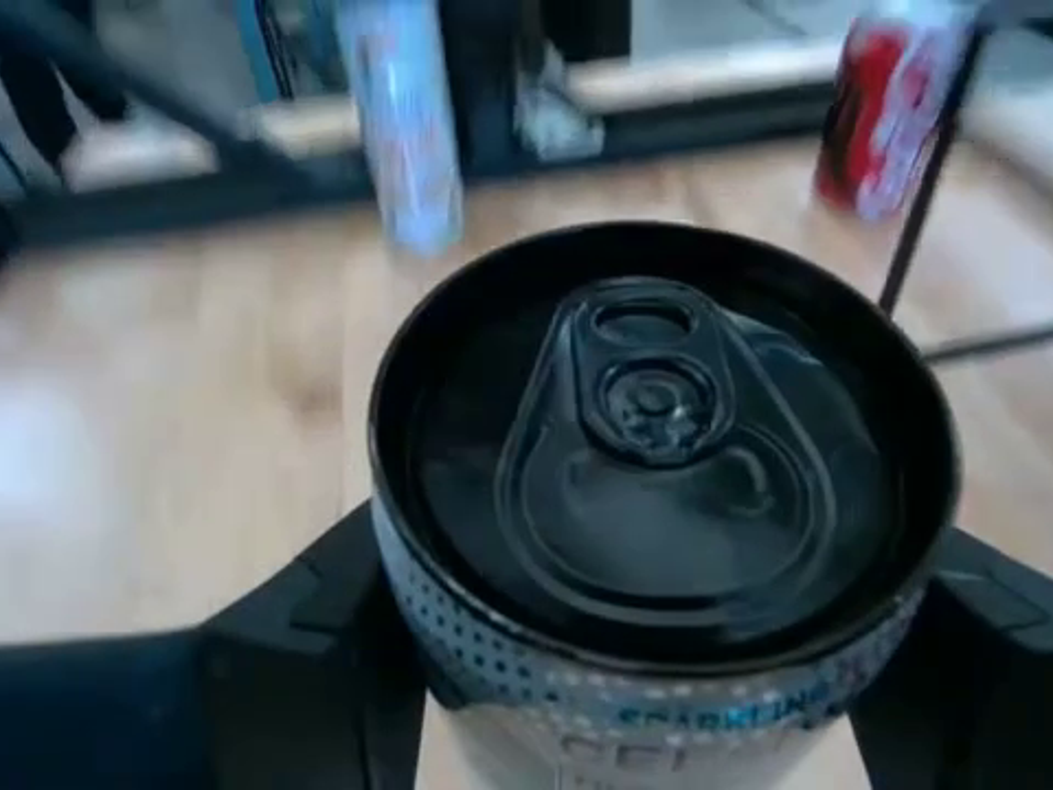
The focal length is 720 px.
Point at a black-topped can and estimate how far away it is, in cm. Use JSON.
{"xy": [667, 453], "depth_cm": 7.5}
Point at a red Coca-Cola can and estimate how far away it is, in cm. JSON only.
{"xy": [900, 53], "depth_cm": 40.1}
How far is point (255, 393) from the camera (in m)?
0.392
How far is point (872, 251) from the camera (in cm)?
45.9
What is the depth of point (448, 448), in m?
0.080
